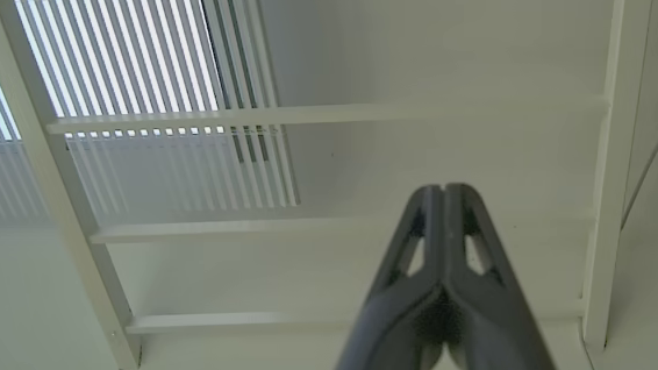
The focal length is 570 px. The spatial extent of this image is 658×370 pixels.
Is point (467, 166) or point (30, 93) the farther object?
point (467, 166)

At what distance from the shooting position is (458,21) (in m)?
0.957

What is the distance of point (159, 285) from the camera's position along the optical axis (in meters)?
1.135

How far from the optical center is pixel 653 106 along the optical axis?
36.17 inches

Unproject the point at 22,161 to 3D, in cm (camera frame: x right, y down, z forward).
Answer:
(-61.3, -5.1, 126.4)

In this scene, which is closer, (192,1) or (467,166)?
(192,1)

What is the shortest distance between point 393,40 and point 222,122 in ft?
1.140

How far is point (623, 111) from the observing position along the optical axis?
0.726m

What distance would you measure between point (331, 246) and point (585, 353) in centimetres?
49.6

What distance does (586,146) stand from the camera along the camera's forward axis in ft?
3.308

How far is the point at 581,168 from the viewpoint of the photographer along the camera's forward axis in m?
1.033

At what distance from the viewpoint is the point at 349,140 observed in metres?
1.090

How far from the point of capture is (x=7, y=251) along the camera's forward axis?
1.302 meters

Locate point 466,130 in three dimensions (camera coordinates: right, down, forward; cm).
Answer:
(25.9, -10.0, 103.5)

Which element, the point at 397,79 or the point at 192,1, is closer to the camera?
the point at 192,1

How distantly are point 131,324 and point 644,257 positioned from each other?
94.6 cm

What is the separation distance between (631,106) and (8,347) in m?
1.216

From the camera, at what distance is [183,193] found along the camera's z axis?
110.0cm

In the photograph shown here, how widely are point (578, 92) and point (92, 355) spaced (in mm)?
1038

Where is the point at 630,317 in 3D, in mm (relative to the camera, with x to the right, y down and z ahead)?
(539, 240, 956)

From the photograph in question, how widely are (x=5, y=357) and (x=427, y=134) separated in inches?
36.23
